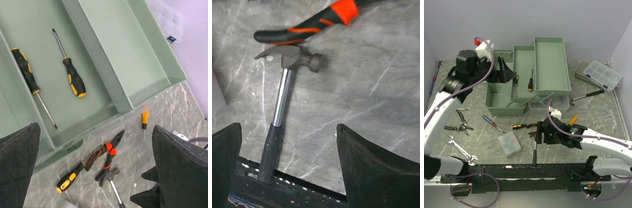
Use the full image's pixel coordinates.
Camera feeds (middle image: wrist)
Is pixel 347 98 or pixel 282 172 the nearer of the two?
pixel 347 98

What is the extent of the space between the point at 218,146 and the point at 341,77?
0.423 feet

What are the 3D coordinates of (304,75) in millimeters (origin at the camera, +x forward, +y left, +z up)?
(202, 12, 28)

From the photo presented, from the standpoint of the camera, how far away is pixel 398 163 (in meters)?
0.078

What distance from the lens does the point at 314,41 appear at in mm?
189

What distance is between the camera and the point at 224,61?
8.63 inches

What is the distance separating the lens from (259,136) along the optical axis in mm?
239

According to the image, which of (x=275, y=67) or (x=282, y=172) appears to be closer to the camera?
(x=275, y=67)

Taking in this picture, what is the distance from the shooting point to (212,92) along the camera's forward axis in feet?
0.703

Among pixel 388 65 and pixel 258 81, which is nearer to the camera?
pixel 388 65

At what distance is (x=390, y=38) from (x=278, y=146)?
0.157m

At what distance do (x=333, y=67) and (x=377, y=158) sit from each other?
0.402ft

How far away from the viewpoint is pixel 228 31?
8.15 inches

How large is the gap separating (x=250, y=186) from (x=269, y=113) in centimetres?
11.2

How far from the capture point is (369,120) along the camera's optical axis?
200mm

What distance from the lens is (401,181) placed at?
58 millimetres

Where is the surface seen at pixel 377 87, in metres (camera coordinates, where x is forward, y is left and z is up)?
(0.189, -0.055, 0.015)

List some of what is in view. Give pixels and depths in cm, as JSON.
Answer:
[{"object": "hammer", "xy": [282, 95], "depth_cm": 20.4}]
